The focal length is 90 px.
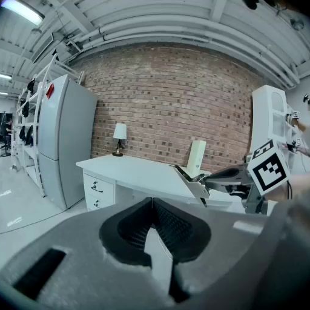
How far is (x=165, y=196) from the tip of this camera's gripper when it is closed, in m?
0.440

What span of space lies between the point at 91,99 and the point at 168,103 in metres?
0.973

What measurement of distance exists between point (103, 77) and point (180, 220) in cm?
173.7

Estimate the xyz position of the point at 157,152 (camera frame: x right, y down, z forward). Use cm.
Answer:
(3.3, -3.3, 109.0)

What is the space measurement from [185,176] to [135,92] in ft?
3.898

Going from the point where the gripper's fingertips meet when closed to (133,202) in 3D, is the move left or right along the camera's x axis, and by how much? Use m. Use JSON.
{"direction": "left", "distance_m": 0.026}

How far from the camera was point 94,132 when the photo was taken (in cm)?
116.1

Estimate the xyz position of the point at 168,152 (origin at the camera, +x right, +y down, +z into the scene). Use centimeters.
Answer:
(16.1, -3.2, 107.5)

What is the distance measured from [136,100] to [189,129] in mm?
751

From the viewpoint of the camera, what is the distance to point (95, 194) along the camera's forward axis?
2.105 ft

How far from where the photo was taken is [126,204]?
8.4cm

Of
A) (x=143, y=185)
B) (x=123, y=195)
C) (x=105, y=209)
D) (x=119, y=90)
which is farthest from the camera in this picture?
(x=119, y=90)

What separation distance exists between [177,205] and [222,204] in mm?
658

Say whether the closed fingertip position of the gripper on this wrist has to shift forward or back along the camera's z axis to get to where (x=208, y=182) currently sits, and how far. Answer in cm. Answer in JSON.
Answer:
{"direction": "forward", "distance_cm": 10.2}

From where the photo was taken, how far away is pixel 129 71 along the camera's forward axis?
96.5 centimetres

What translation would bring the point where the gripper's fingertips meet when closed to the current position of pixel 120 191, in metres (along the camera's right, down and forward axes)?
(-0.265, 0.232, 0.540)

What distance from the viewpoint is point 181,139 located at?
103.4 cm

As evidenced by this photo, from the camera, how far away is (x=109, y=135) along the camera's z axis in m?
1.138

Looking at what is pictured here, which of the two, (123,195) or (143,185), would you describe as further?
(123,195)

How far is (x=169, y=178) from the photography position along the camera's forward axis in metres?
0.691

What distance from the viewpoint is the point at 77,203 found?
3.095 feet

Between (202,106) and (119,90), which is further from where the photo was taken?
(119,90)

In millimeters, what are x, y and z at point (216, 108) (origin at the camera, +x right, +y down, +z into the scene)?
(738, -563, 921)

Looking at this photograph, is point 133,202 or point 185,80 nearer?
point 133,202

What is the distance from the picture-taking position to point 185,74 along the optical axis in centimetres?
89.5

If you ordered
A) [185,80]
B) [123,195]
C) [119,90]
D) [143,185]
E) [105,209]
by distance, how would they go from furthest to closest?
[119,90], [185,80], [123,195], [143,185], [105,209]

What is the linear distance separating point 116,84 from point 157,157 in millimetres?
1150
